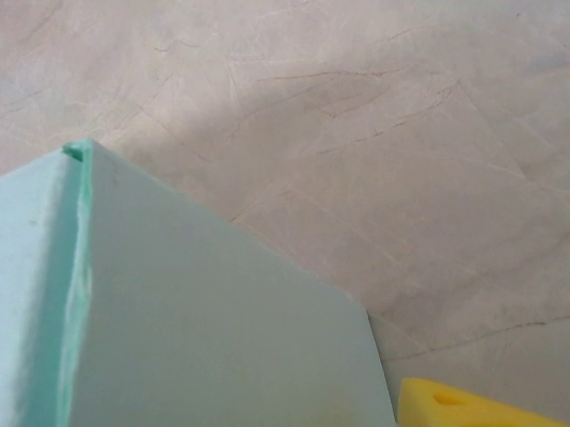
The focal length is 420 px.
- required lateral move for the light-teal paper box at (122, 278): left
- the light-teal paper box at (122, 278) up/down from approach axis (gripper frame): 4.5 centimeters up
